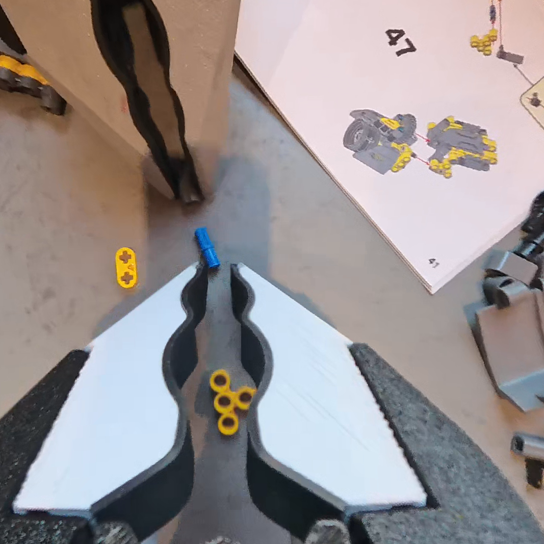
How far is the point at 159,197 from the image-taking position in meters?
0.16

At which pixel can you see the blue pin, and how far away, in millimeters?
(206, 245), 156 millimeters

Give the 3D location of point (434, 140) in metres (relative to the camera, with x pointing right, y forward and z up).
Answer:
(0.060, 0.173, 0.048)

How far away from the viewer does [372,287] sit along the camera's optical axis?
0.17 meters

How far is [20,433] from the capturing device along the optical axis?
0.07 meters

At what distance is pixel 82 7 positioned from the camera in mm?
110

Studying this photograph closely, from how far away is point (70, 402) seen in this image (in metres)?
0.07

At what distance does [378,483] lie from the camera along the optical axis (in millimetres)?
66

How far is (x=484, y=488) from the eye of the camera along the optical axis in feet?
0.22

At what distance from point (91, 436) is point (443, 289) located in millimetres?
140

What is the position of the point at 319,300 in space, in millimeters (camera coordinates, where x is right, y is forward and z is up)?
(17, 162, -13)

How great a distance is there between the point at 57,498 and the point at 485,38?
8.08 inches

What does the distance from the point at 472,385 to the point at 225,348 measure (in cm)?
9.6

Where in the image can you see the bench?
(30,191)

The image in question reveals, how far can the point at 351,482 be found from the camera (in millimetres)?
66
